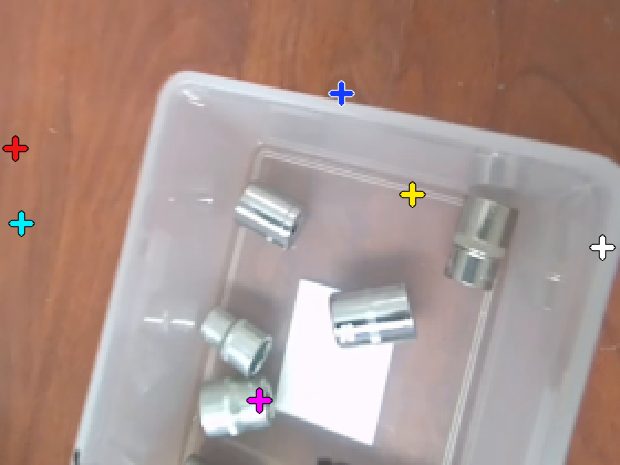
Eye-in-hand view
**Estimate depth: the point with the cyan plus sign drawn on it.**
Around 24 centimetres

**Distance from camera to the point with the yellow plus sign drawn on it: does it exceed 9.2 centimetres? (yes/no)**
Yes

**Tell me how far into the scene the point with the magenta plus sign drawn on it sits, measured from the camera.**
Around 21 centimetres

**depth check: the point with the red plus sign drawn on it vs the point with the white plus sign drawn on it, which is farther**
The point with the red plus sign drawn on it

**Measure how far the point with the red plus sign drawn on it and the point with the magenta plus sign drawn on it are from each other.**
Around 16 centimetres

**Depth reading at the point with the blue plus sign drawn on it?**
Around 21 centimetres

